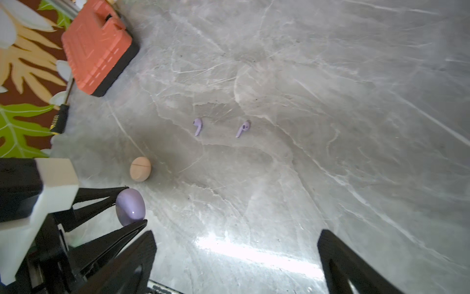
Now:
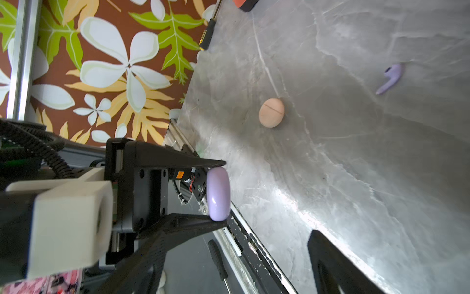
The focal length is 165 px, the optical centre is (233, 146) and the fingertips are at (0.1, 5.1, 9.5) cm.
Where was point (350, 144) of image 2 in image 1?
[194, 169]
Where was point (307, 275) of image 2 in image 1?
[203, 278]
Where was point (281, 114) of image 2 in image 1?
[148, 167]
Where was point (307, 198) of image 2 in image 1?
[184, 219]
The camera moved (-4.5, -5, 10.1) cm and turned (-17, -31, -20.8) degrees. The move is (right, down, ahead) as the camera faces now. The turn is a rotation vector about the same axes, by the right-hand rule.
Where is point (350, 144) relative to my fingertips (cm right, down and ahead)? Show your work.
Match in image 1: (194, 169)
Lens distortion: small
Corrected for the turn = (194, 169) rotated by (17, 31, 20.8) degrees = (288, 121)
Shift in x = 288 - 350 = -62 px
Pixels from centre = 288 - 233 = 55 px
Depth = (focal length × move right - pixels from centre × move ahead) / shift = (165 × (-4.5) - 55 × 10.1) / (-62) = (-742.5 - 555.5) / (-62) = -1298 / (-62) = 20.9 cm
Right of the camera = (x - centre x) × depth / focal length = (350 - 233) × 20.9 / 165 = 14.8 cm
Down from the camera = (y - centre y) × depth / focal length = (144 - 146) × 20.9 / 165 = -0.3 cm
Offset = (right, down, depth) - fingertips = (14.8, -0.3, 20.9) - (0.1, 5.1, 9.5) = (14.7, -5.4, 11.4) cm
Between the fingers? no
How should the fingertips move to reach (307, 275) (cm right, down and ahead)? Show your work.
Match in image 1: (203, 278)
Lens distortion: small
Corrected for the turn = (203, 278) rotated by (17, 31, 20.8) degrees = (260, 210)
Shift in y = 210 - 275 = -65 px
Pixels from centre = 210 - 146 = 64 px
Depth = (focal length × move down - pixels from centre × move ahead) / shift = (165 × (-5) - 64 × 10.1) / (-65) = (-825 - 646.4) / (-65) = -1471.4 / (-65) = 22.6 cm
Right of the camera ≈ 10.1 cm
Down from the camera ≈ 16.5 cm
Offset = (right, down, depth) - fingertips = (10.1, 16.5, 22.6) - (0.1, 5.1, 9.5) = (10.0, 11.4, 13.1) cm
Between the fingers? no
